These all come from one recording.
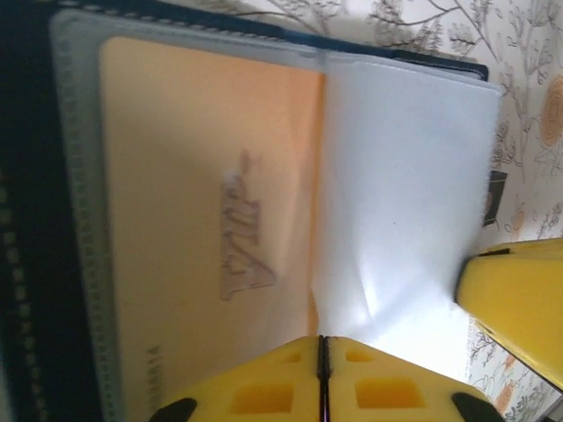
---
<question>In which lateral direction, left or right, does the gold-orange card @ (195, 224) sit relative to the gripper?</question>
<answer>Left</answer>
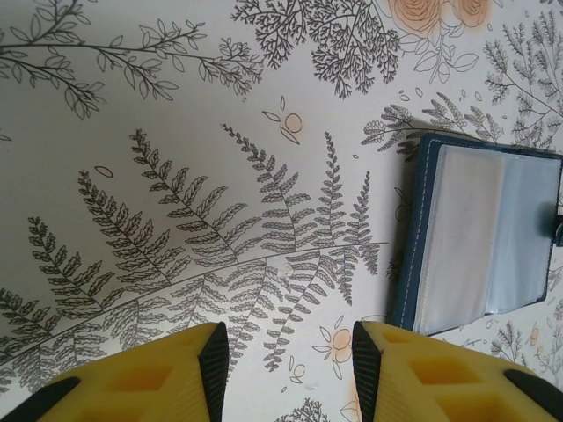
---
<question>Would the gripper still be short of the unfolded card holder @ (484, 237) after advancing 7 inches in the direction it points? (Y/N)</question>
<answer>N</answer>
